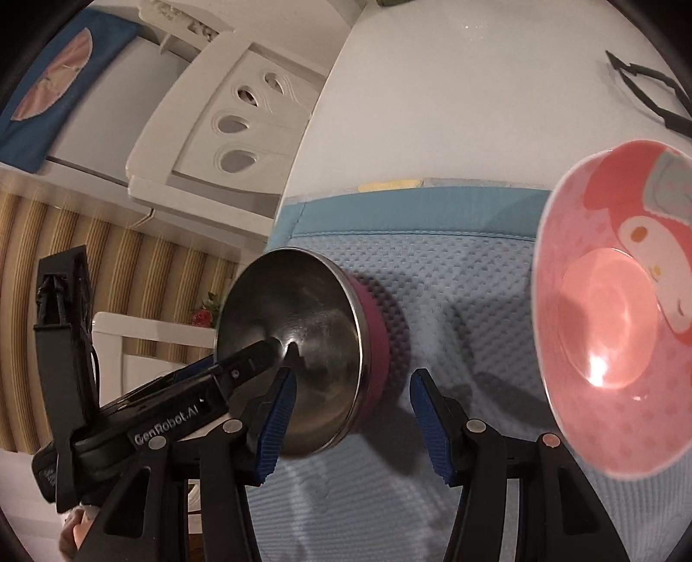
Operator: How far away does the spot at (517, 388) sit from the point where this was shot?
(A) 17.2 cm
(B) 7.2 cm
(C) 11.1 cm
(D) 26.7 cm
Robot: C
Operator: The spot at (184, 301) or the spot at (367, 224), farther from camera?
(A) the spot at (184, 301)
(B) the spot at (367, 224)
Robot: A
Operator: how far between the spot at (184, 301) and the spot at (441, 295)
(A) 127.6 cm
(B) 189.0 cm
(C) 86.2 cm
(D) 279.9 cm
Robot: A
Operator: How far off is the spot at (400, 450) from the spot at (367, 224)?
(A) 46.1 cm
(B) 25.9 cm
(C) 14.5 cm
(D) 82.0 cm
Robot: C
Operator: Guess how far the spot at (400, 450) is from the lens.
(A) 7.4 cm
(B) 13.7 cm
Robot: B
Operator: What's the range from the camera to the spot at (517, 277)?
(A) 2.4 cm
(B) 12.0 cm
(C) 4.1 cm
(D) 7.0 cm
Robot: B
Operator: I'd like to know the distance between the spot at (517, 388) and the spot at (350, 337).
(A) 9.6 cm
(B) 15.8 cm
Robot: A
